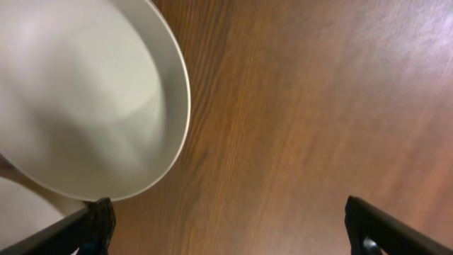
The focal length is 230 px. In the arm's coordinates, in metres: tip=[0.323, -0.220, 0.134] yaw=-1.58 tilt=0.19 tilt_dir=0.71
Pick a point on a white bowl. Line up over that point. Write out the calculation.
White bowl: at (95, 89)
Where the gripper would land: (242, 122)
Offset right in the picture ≈ -0.153 m
Offset up in the picture ≈ 0.030 m
Picture right, in the arm's axes = (cos(yaw), sin(yaw)) = (cos(-1.58), sin(-1.58)) = (-0.009, -1.000)
Picture up, in the arm's axes = (-sin(yaw), cos(yaw)) = (1.000, -0.009)
Move = offset right * picture right + offset up * picture up = -0.153 * (-0.009, -1.000) + 0.030 * (1.000, -0.009) = (0.031, 0.153) m
New position = tip + move = (0.323, -0.220) + (0.031, 0.153) = (0.354, -0.067) m
Length of the move = sqrt(0.031^2 + 0.153^2) = 0.156 m
Lined up already (within 0.02 m)? 0.156 >= 0.02, so no
